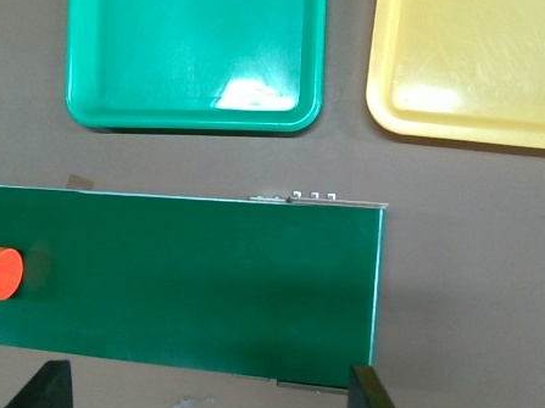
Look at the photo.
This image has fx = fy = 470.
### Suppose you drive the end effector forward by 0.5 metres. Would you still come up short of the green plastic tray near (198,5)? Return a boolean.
false

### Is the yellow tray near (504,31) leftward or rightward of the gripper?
right

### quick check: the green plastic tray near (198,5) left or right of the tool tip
left

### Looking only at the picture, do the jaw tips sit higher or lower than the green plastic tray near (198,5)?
lower

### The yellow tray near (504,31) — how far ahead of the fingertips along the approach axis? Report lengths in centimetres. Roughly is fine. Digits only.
28

